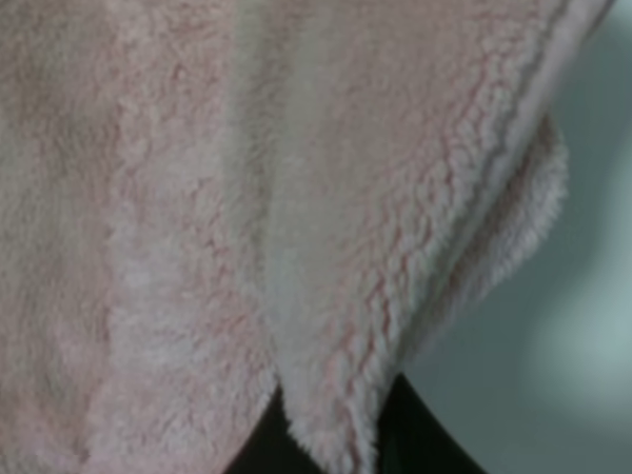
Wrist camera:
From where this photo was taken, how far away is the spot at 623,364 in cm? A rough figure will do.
19 centimeters
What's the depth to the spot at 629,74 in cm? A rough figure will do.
19 centimeters
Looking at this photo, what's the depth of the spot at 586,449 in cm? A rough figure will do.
20 centimeters
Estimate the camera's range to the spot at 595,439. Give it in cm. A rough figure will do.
20 centimeters
